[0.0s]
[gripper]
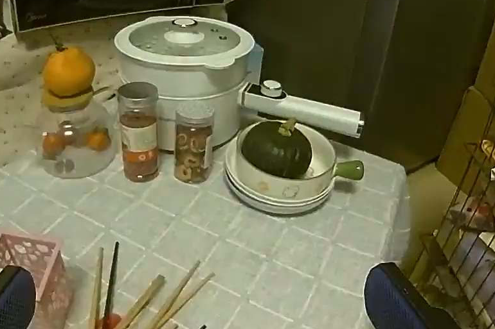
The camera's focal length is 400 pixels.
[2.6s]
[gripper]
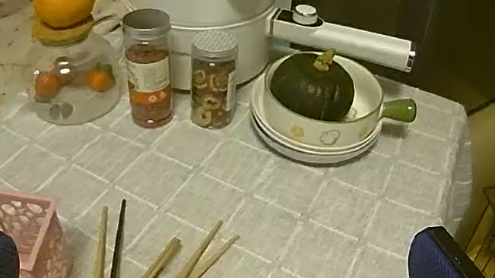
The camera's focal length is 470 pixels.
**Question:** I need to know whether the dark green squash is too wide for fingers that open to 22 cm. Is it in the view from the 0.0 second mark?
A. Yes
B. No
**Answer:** B

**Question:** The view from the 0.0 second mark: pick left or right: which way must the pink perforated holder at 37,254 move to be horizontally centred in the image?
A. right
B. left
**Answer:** A

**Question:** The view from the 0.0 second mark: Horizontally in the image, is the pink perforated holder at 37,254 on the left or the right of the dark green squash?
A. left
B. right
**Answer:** A

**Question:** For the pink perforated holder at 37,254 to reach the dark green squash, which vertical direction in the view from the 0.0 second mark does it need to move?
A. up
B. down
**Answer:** A

